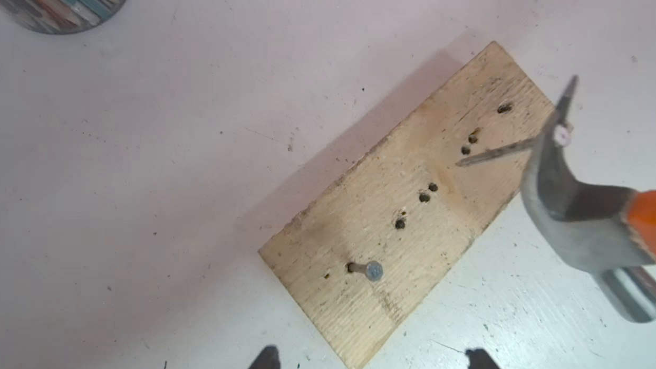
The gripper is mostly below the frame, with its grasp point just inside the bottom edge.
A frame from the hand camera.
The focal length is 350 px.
the nail located at (x=496, y=150) distance along gripper axis	14 centimeters
the nail located at (x=496, y=150) sideways correction	8 centimeters to the right
